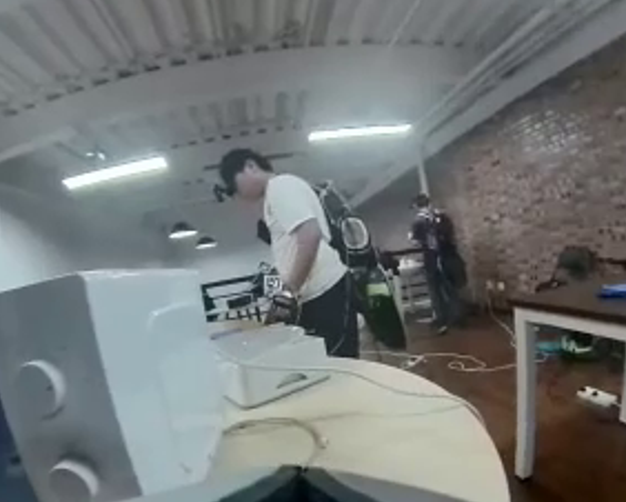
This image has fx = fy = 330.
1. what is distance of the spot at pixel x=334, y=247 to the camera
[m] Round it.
roughly 1.41 m
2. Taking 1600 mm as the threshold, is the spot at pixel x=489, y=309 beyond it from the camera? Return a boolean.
true
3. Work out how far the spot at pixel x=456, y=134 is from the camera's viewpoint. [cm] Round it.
roughly 402 cm
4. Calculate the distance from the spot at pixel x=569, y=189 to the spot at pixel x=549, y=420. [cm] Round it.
roughly 210 cm
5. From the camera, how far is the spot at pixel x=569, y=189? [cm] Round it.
roughly 254 cm
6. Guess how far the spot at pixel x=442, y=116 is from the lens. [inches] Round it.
roughly 155 in
